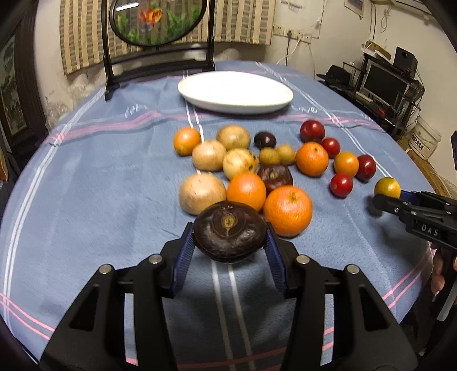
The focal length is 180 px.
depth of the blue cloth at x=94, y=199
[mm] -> Around 166 mm
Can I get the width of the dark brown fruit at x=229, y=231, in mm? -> Around 44 mm
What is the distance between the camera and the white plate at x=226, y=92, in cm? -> Around 38.2 cm
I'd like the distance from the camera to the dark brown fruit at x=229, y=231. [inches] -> Around 4.1 in
